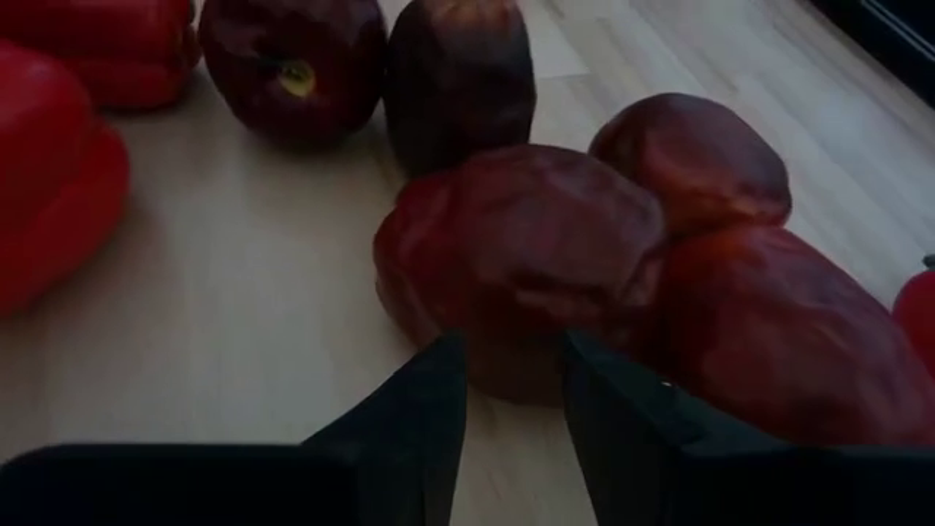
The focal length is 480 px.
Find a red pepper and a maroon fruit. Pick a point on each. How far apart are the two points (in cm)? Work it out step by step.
Red pepper: pixel (124, 43), depth ≈ 16.9 cm
Maroon fruit: pixel (459, 97), depth ≈ 16.0 cm
Gap across the image ≈ 12.3 cm
Depth gap = 16.9 - 16.0 = 0.9 cm
Straight-line distance = √(gap across the image² + depth gap²) = √(12.3² + 0.9²) = 12.3 cm
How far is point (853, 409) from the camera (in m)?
0.116
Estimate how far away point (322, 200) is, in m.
0.192
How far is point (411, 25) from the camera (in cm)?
16.0
